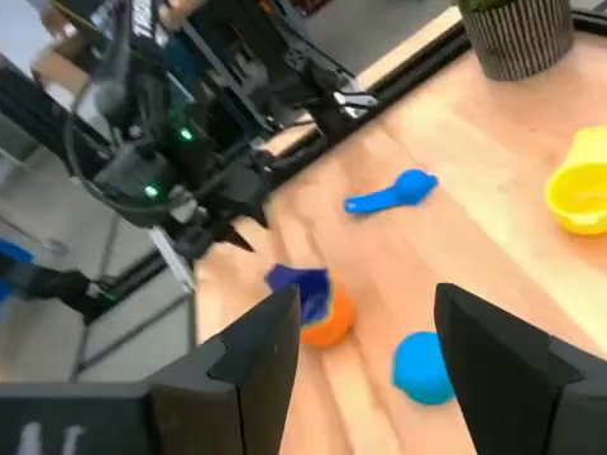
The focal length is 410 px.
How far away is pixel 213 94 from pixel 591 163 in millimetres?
2763

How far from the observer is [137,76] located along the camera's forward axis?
43.2 cm

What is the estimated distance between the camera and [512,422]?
67 millimetres

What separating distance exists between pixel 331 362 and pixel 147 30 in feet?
1.39

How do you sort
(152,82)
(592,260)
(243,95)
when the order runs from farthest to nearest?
(243,95) > (152,82) > (592,260)

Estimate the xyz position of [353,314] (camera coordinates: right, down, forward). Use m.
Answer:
(0.058, 0.100, 0.468)

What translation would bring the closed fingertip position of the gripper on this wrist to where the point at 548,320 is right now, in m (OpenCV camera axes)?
(0.203, 0.064, 0.243)

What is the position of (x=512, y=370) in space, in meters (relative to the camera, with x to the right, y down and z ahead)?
(0.035, 0.024, 0.066)

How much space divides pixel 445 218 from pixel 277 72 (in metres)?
0.36

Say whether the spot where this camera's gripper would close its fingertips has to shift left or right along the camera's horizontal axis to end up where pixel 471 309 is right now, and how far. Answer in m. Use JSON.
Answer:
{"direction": "right", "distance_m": 0.019}

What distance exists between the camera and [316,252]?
0.59 metres

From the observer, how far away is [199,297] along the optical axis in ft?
2.26

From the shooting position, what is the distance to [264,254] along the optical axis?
0.66 m

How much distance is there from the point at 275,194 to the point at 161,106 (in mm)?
343

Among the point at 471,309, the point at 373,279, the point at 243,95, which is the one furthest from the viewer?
the point at 243,95

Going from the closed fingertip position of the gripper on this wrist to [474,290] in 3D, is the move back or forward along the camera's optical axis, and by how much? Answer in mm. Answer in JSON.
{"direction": "forward", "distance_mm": 302}

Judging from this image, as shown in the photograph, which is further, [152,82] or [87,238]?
[87,238]

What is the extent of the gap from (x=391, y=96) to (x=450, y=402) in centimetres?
52.6

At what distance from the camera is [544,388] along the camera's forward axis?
58 millimetres

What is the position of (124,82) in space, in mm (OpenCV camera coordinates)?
(-182, -148, 426)

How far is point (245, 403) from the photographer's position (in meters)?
0.06

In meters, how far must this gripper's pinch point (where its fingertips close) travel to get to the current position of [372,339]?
0.36

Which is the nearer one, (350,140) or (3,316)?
(350,140)

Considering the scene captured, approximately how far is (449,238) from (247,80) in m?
2.90

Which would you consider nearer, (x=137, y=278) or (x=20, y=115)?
(x=20, y=115)

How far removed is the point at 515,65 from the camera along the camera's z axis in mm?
553

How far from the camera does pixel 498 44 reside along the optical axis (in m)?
0.54
